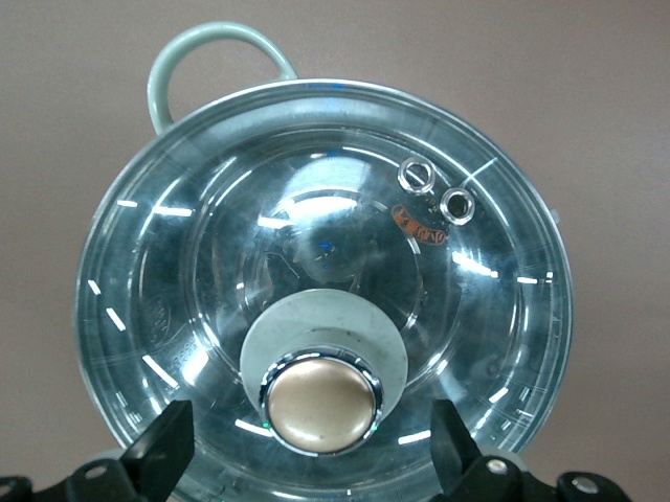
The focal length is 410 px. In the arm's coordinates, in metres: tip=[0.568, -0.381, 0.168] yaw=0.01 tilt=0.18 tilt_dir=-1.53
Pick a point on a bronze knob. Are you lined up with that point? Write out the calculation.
Bronze knob: pixel (319, 405)
Going straight down, the gripper lands at: (312, 408)
Error right in the image ~ 0.004 m
Error up in the image ~ 0.015 m
Image right, in the arm's axes = (cos(yaw), sin(yaw)) = (cos(0.01), sin(0.01)) = (1.000, 0.010)
Image up, in the arm's axes = (-sin(yaw), cos(yaw)) = (-0.010, 1.000)
Move = error right * image right + error up * image up = 0.004 * (1.000, 0.010) + 0.015 * (-0.010, 1.000) = (0.004, 0.015) m
Target = tip + move = (0.568, -0.381) + (0.004, 0.015) = (0.572, -0.366) m
Length of the move = sqrt(0.004**2 + 0.015**2) = 0.016 m
Lined up (within 0.02 m)? 0.016 < 0.02, so yes
